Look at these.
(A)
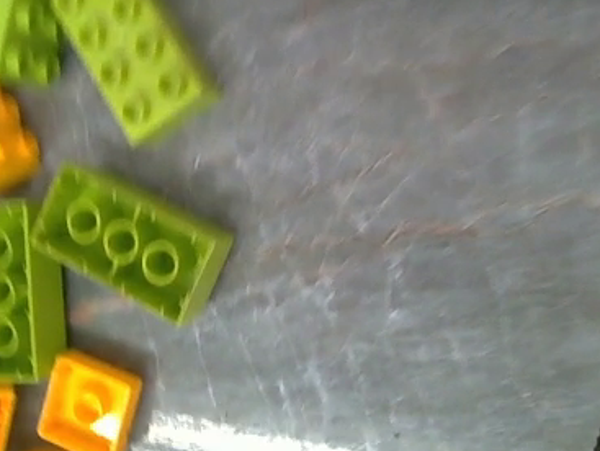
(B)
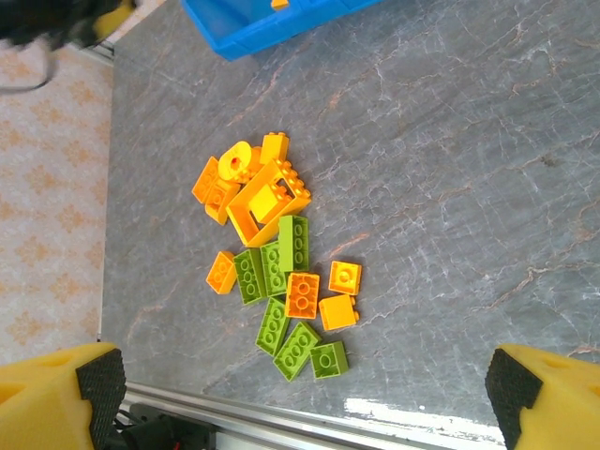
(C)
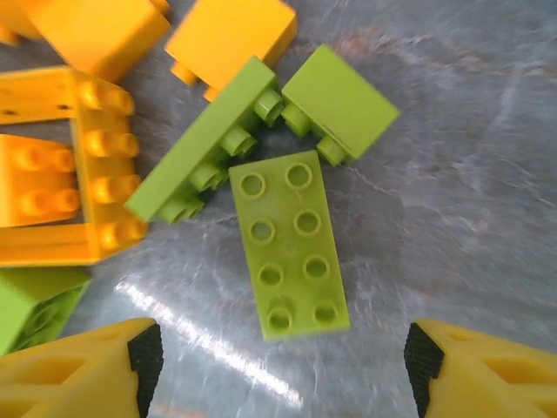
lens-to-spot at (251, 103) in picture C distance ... 10.6 centimeters
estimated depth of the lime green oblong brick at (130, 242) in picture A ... 22.7 centimeters
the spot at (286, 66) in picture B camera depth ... 49.3 centimeters
